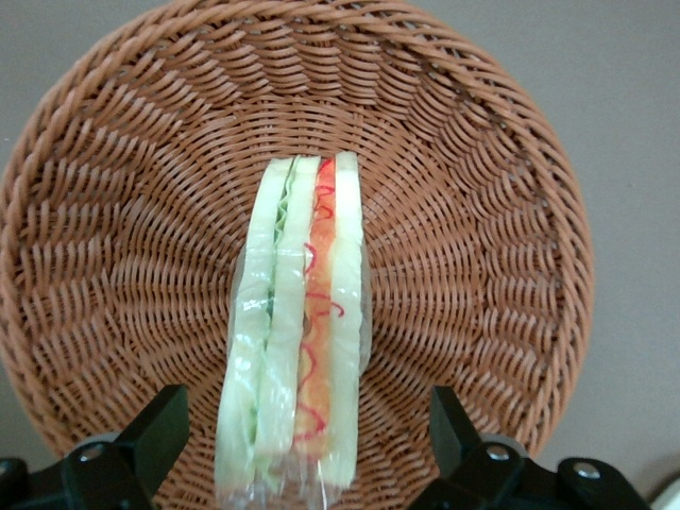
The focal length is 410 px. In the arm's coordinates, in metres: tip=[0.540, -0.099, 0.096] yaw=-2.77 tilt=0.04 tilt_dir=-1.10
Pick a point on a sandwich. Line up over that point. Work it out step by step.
Sandwich: at (299, 329)
Spot straight below the gripper: (312, 392)
Gap right in the picture ≈ -0.004 m
Gap up in the picture ≈ 0.029 m
Picture right, in the arm's axes = (cos(yaw), sin(yaw)) = (cos(-2.77), sin(-2.77)) = (-0.932, -0.363)
Picture up, in the arm's axes = (-sin(yaw), cos(yaw)) = (0.363, -0.932)
Move = gap right * picture right + gap up * picture up = -0.004 * (-0.932, -0.363) + 0.029 * (0.363, -0.932) = (0.014, -0.026) m
Target = tip + move = (0.540, -0.099) + (0.014, -0.026) = (0.554, -0.125) m
Distance to move = sqrt(0.014^2 + (-0.026)^2) = 0.030 m
Lined up to begin with (within 0.02 m)? 0.030 >= 0.02, so no
